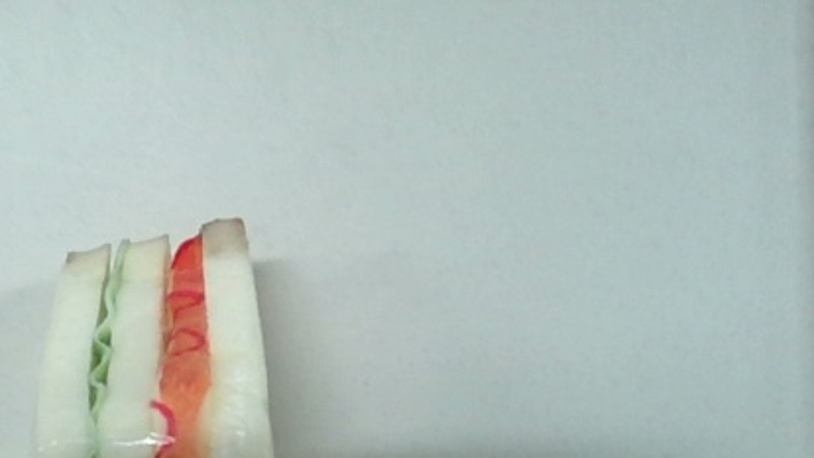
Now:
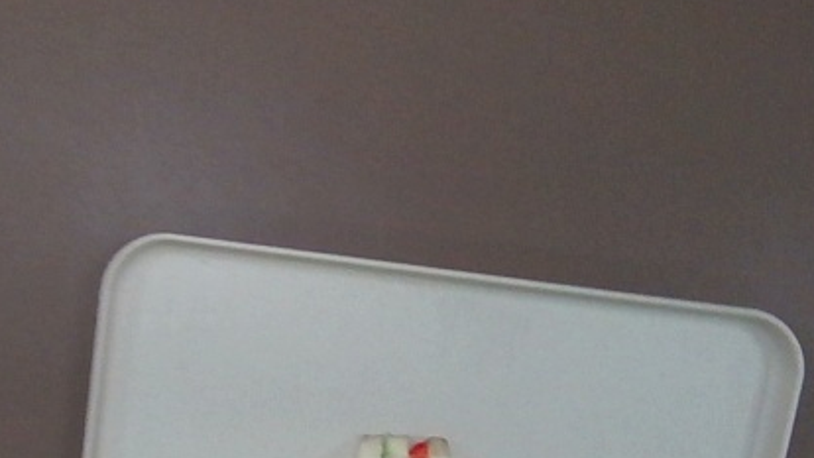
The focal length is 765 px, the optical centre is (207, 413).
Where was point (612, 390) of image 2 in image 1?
[534, 69]
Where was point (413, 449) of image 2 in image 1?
[178, 257]
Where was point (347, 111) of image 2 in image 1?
out of view
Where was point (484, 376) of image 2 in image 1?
[293, 101]
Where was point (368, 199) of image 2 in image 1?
out of view
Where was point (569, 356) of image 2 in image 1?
[439, 25]
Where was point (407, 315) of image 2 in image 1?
[122, 21]
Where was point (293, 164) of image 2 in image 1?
out of view
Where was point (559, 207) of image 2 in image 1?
out of view
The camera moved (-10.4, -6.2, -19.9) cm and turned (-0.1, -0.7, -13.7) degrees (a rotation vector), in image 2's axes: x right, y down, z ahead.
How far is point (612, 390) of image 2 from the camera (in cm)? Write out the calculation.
In image 1: (534, 69)
Lens distortion: small
Without the rotation = (534, 69) rotated by (0.1, 0.7, 13.7) degrees = (618, 154)
Parallax in y = 154 − 390 = -236 px
Pixels from centre = 154 − 413 = -259 px
Depth = (focal length × move down − pixels from centre × move ahead) / parallax = (765 × (-6.2) − (-259) × (-19.9)) / (-236) = (-4743 − 5154.1) / (-236) = -9897.1 / (-236) = 41.9 cm
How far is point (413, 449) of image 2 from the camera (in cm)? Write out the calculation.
In image 1: (178, 257)
Lens distortion: small
Without the rotation = (178, 257) rotated by (0.1, 0.7, 13.7) degrees = (225, 254)
Parallax in y = 254 − 449 = -195 px
Pixels from centre = 254 − 413 = -159 px
Depth = (focal length × move down − pixels from centre × move ahead) / parallax = (765 × (-6.2) − (-159) × (-19.9)) / (-195) = (-4743 − 3164.1) / (-195) = -7907.1 / (-195) = 40.5 cm
